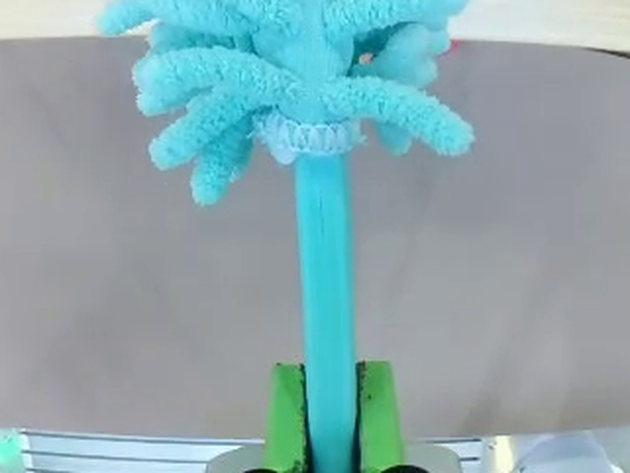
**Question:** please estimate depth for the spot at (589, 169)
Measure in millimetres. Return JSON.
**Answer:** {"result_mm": 604}

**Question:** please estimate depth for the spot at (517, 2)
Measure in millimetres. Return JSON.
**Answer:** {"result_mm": 224}

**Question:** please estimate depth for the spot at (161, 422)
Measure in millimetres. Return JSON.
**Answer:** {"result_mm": 666}

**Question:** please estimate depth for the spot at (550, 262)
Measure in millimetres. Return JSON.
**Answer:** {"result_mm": 631}

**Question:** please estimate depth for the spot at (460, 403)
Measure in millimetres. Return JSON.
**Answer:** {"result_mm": 676}

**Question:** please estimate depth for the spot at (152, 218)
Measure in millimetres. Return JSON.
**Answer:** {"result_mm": 598}

